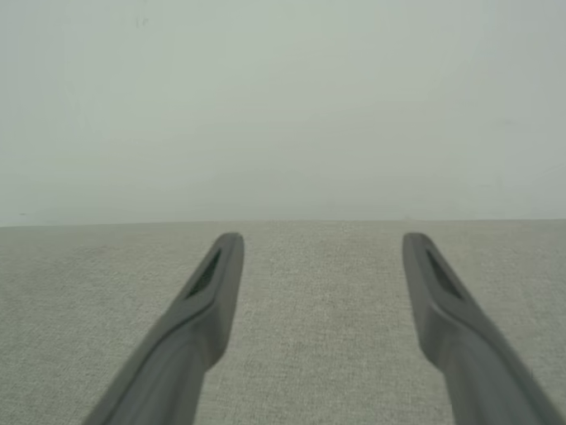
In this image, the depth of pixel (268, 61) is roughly 618 mm.
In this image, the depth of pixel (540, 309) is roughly 292 mm.
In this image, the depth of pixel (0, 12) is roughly 693 mm.
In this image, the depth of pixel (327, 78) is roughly 606 mm.
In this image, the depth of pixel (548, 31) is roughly 508 mm.
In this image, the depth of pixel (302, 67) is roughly 609 mm.
